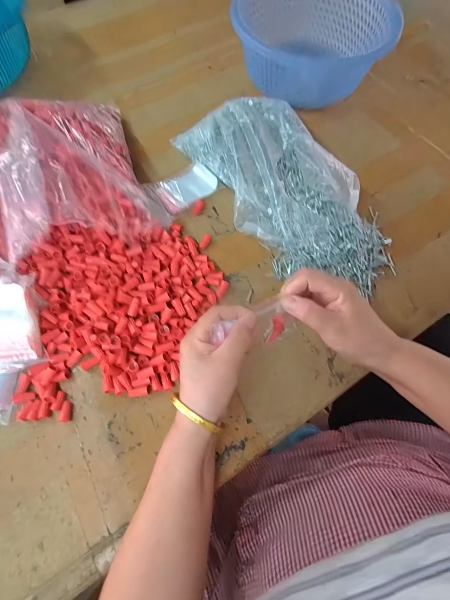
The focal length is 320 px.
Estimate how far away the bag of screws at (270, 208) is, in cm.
46.2
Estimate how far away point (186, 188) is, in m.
0.475
